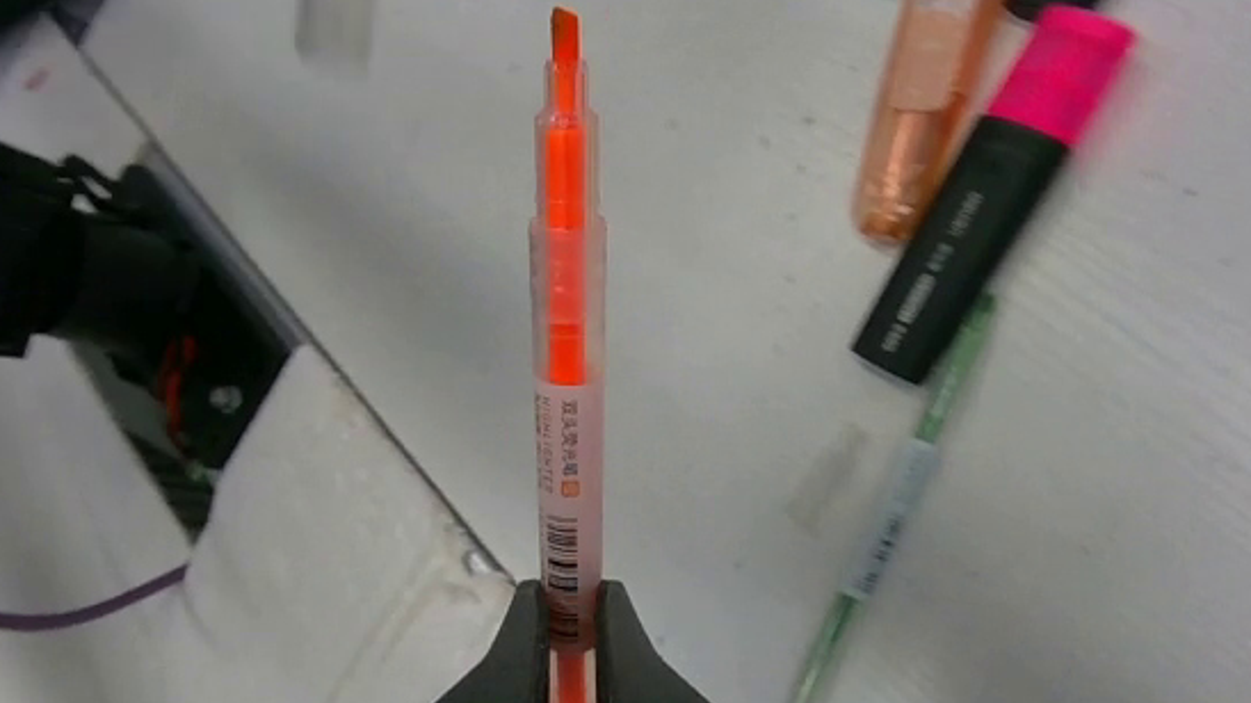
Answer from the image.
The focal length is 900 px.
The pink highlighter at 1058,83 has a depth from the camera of 23 centimeters.
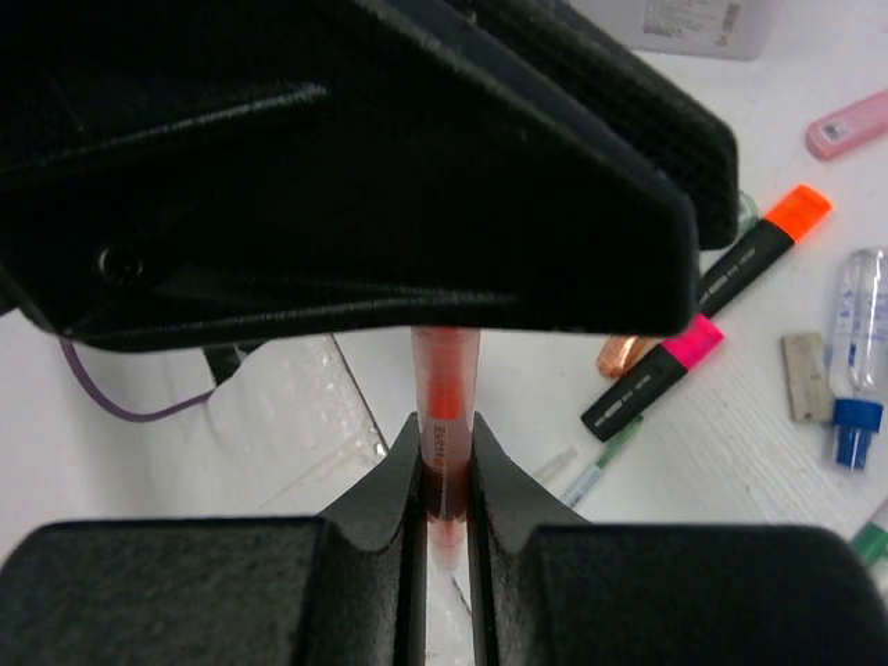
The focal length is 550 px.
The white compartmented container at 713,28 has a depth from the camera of 38 centimeters.
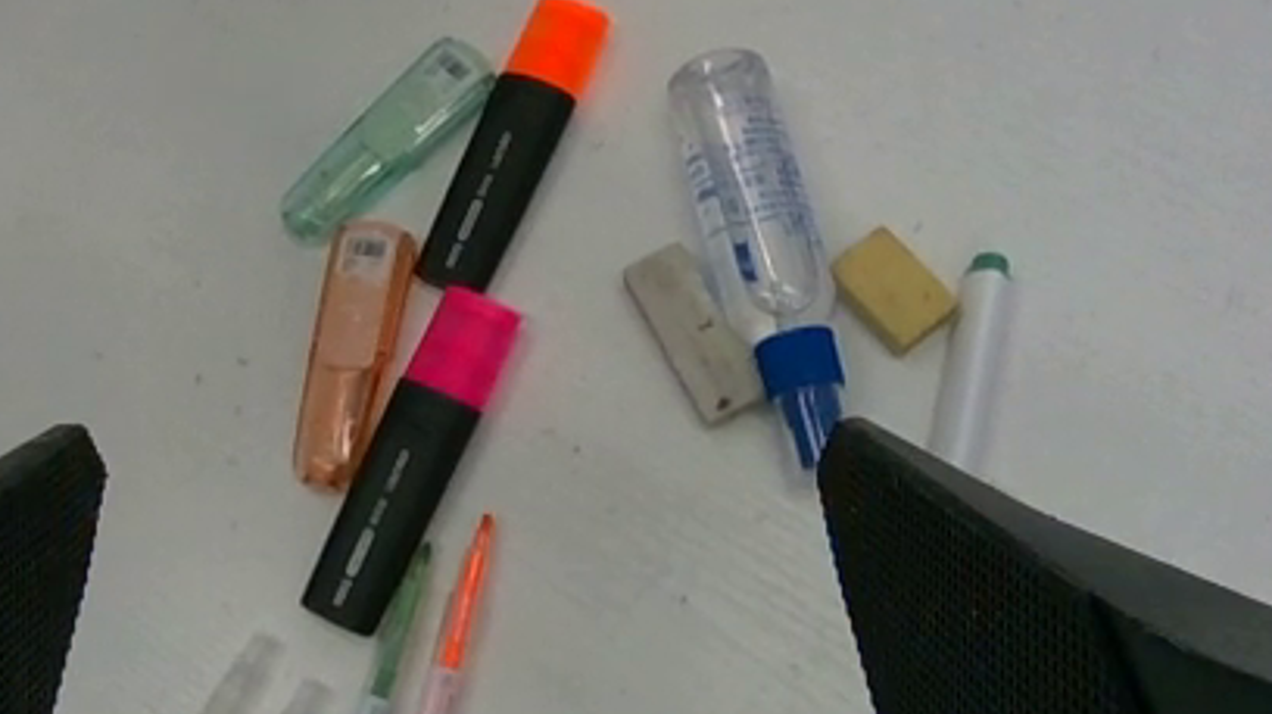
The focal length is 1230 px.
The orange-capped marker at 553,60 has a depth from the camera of 40 centimeters.
